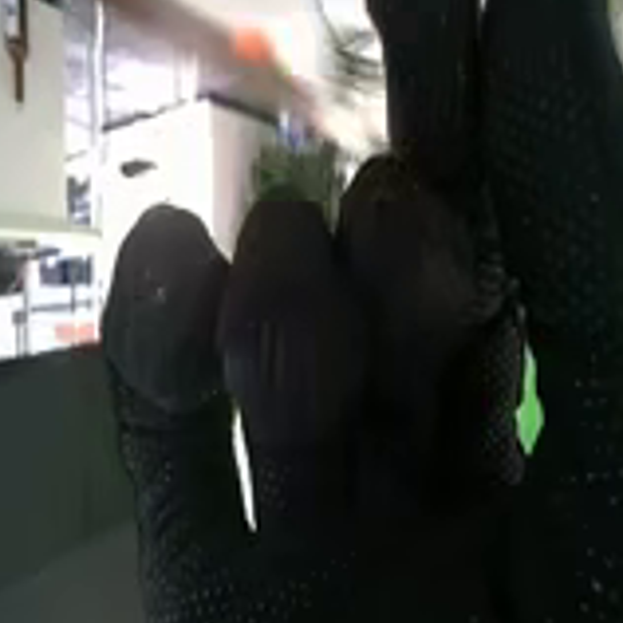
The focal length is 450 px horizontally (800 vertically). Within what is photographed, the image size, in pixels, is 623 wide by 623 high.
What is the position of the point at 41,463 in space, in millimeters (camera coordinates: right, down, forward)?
(-354, 111, 636)

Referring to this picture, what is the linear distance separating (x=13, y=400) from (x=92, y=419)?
98 mm

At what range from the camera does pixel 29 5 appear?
2123mm

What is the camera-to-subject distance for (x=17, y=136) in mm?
2056

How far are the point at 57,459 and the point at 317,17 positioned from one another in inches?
24.53

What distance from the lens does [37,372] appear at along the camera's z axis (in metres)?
0.64

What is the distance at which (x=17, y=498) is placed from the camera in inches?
24.16

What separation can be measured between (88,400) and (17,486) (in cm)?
10.2

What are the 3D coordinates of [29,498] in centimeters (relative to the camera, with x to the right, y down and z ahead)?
(-36.0, 13.4, 62.2)

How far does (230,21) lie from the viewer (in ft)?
0.53

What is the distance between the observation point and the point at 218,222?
3018 millimetres

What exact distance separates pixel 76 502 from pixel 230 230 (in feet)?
8.10

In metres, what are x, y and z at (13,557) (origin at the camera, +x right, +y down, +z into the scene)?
(-0.367, 0.171, 0.605)

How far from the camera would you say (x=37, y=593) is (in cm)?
62.1

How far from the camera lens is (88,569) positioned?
670mm

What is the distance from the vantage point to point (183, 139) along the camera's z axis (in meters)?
3.02

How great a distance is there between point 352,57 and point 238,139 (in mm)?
3085
